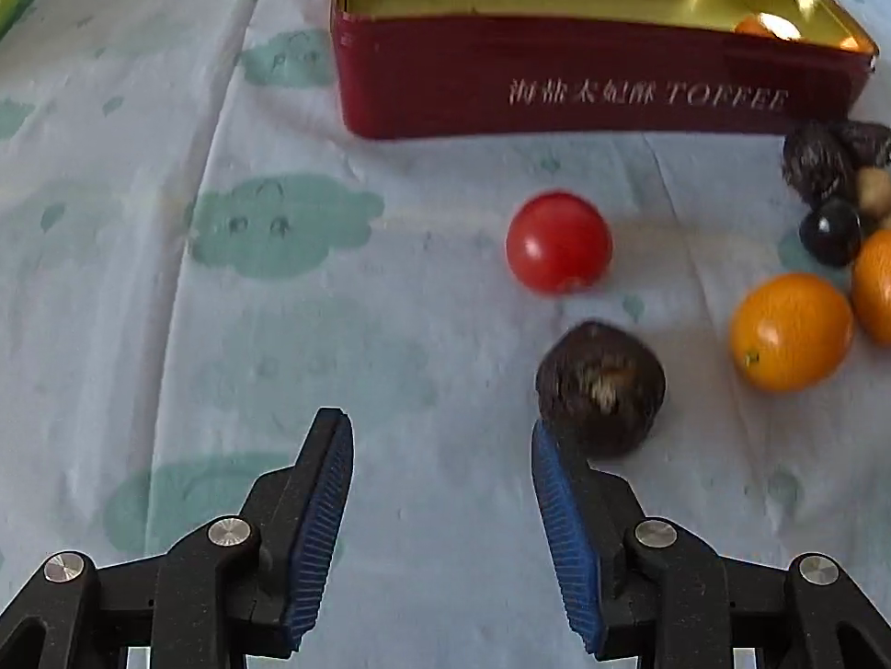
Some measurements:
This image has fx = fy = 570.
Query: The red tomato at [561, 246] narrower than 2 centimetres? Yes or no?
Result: No.
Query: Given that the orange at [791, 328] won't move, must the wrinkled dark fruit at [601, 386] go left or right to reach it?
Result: Right.
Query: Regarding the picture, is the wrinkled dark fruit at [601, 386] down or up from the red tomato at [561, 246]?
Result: Down.
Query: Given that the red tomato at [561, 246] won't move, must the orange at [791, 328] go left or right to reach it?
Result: Left.
